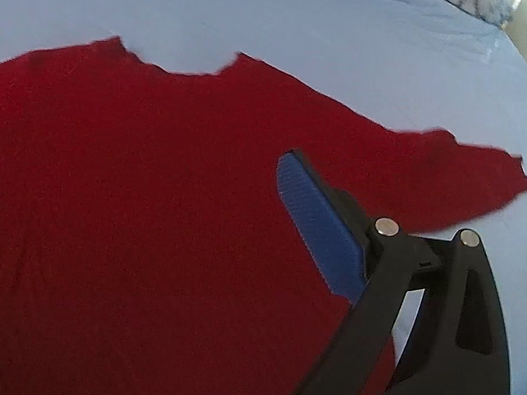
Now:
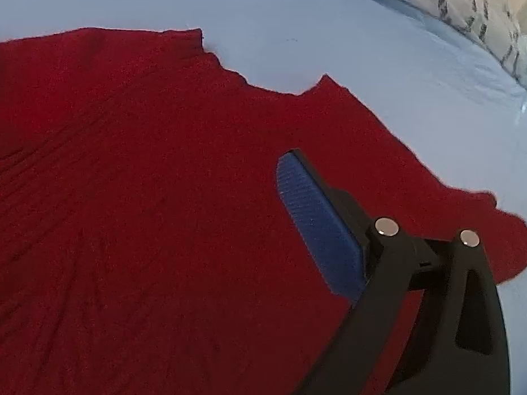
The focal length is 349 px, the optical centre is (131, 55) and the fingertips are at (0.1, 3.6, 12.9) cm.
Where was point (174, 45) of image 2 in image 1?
[100, 52]
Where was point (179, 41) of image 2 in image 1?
[104, 48]
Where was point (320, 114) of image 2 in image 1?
[242, 86]
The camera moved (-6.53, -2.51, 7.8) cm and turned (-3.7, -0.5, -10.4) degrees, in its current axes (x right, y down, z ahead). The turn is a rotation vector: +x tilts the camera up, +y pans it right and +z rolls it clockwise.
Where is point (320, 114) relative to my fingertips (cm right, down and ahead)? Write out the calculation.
Match in image 1: (242, 86)
Lens distortion: too large to triangulate
Depth by eye ≈ 28.0 cm
Right of the camera ≈ 17.1 cm
Down from the camera ≈ 5.3 cm
Offset = (right, down, depth) - fingertips = (17.1, 5.3, 28.0) - (0.1, 3.6, 12.9) = (17.0, 1.7, 15.1) cm
Is that point where the fingertips would close? no
